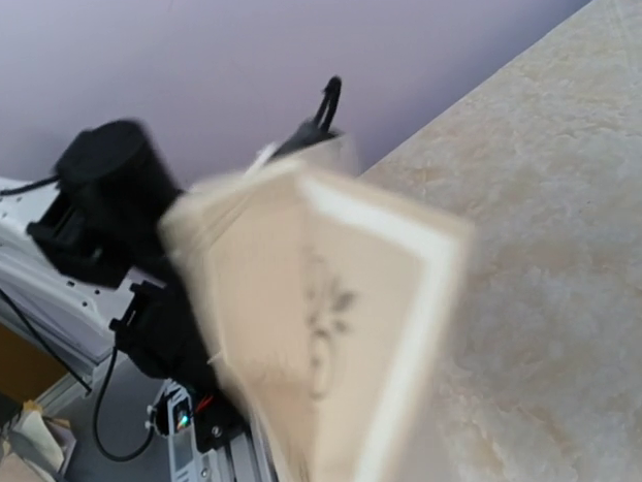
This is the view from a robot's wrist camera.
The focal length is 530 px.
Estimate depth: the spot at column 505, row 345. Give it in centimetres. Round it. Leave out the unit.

43

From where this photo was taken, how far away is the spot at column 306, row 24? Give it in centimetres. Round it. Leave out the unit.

65

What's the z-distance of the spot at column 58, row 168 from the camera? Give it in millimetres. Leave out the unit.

314

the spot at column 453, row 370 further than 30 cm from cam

Yes

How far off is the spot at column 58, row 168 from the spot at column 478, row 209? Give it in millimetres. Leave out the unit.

417

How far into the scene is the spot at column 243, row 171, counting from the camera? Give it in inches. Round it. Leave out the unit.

29

